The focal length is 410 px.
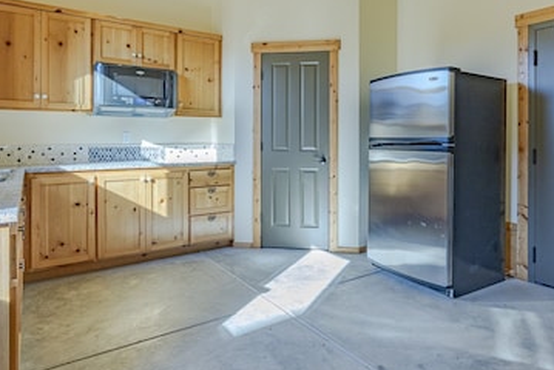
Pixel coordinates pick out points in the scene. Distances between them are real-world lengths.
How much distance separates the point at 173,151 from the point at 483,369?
11.4 feet

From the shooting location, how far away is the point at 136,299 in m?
3.06

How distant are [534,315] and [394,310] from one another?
2.98 ft

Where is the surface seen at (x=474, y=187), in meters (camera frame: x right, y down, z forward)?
(1.51, 0.01, 3.08)

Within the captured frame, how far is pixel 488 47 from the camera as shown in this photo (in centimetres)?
338

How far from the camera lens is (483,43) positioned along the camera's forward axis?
3412mm

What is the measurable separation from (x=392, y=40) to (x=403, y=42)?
11 centimetres

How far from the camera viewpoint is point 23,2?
3387 mm

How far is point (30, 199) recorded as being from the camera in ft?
11.0

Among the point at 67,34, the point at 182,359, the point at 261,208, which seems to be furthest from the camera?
the point at 261,208

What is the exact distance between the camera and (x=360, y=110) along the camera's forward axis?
13.2 feet

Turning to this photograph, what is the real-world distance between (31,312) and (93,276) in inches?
27.8

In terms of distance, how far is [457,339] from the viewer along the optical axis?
2.39 m

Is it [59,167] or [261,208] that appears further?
[261,208]

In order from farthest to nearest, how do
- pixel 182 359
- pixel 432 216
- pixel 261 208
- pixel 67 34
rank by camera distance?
pixel 261 208 → pixel 67 34 → pixel 432 216 → pixel 182 359

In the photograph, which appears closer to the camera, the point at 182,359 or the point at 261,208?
the point at 182,359

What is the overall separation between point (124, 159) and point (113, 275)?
1.21 meters

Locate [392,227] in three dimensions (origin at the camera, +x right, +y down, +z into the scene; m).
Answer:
(0.96, 0.34, 3.39)

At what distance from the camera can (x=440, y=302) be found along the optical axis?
294cm

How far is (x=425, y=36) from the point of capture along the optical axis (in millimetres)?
3927

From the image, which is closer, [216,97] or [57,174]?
[57,174]

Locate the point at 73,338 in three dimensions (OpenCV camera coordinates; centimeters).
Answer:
(-116, 87, 250)

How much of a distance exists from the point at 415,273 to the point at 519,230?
963 millimetres
